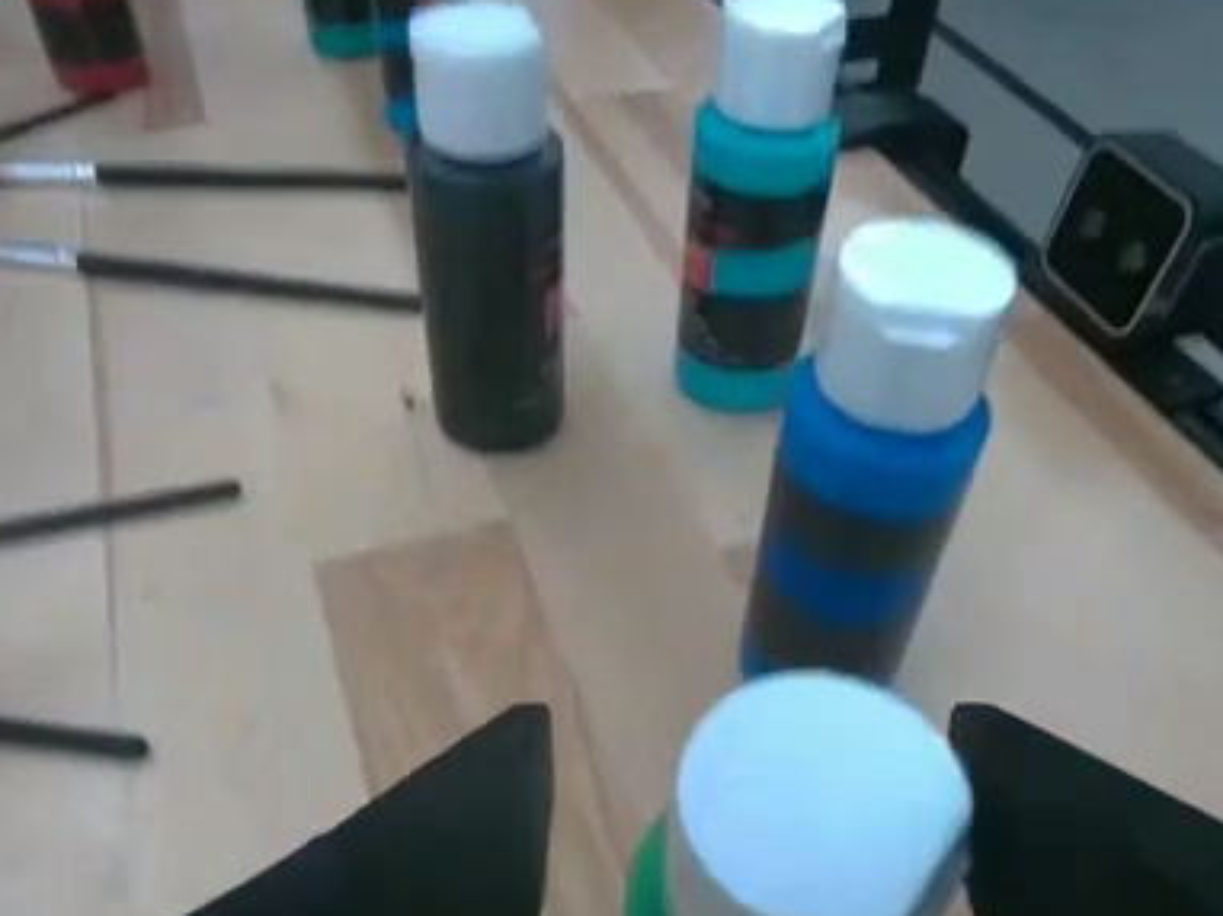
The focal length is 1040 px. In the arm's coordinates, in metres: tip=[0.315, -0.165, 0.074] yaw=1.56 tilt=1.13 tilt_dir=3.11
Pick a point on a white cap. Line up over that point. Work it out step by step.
White cap: pixel (827, 792)
Going straight down, the gripper lands at: (768, 748)
Error right in the picture ≈ 0.003 m
Error up in the picture ≈ -0.012 m
Picture right, in the arm's axes = (cos(yaw), sin(yaw)) = (cos(1.56), sin(1.56)) = (0.011, 1.000)
Picture up, in the arm's axes = (-sin(yaw), cos(yaw)) = (-1.000, 0.011)
Move = error right · picture right + error up · picture up = 0.003 · (0.011, 1.000) + (-0.012) · (-1.000, 0.011) = (0.012, 0.003) m
Goal = tip + move = (0.315, -0.165) + (0.012, 0.003) = (0.327, -0.162) m
Distance to move = √(0.012² + 0.003²) = 0.012 m
Lined up to begin with (within 0.02 m)? 0.012 < 0.02, so yes
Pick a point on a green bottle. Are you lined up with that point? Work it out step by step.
Green bottle: pixel (798, 866)
Going straight down, the gripper lands at: (768, 748)
Error right in the picture ≈ 0.000 m
Error up in the picture ≈ -0.019 m
Picture right, in the arm's axes = (cos(yaw), sin(yaw)) = (cos(1.56), sin(1.56)) = (0.011, 1.000)
Picture up, in the arm's axes = (-sin(yaw), cos(yaw)) = (-1.000, 0.011)
Move = error right · picture right + error up · picture up = 0.000 · (0.011, 1.000) + (-0.019) · (-1.000, 0.011) = (0.019, 0.000) m
Goal = tip + move = (0.315, -0.165) + (0.019, 0.000) = (0.334, -0.165) m
Distance to move = √(0.019² + 0.000²) = 0.019 m
Lined up (within 0.02 m)? 0.019 < 0.02, so yes
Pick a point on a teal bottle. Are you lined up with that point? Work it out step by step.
Teal bottle: pixel (769, 129)
Going straight down, the gripper lands at: (768, 748)
Error right in the picture ≈ 0.010 m
Error up in the picture ≈ 0.164 m
Picture right, in the arm's axes = (cos(yaw), sin(yaw)) = (cos(1.56), sin(1.56)) = (0.011, 1.000)
Picture up, in the arm's axes = (-sin(yaw), cos(yaw)) = (-1.000, 0.011)
Move = error right · picture right + error up · picture up = 0.010 · (0.011, 1.000) + 0.164 · (-1.000, 0.011) = (-0.164, 0.012) m
Goal = tip + move = (0.315, -0.165) + (-0.164, 0.012) = (0.151, -0.153) m
Distance to move = √((-0.164)² + 0.012²) = 0.164 m
Lined up (within 0.02 m)? 0.164 ≥ 0.02, so no
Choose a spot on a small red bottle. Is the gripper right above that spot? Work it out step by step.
Small red bottle: pixel (100, 46)
Going straight down, the gripper lands at: (768, 748)
Error right in the picture ≈ -0.218 m
Error up in the picture ≈ 0.331 m
Picture right, in the arm's axes = (cos(yaw), sin(yaw)) = (cos(1.56), sin(1.56)) = (0.011, 1.000)
Picture up, in the arm's axes = (-sin(yaw), cos(yaw)) = (-1.000, 0.011)
Move = error right · picture right + error up · picture up = -0.218 · (0.011, 1.000) + 0.331 · (-1.000, 0.011) = (-0.333, -0.214) m
Goal = tip + move = (0.315, -0.165) + (-0.333, -0.214) = (-0.018, -0.379) m
Distance to move = √((-0.333)² + (-0.214)²) = 0.396 m
Lined up (within 0.02 m)? 0.396 ≥ 0.02, so no
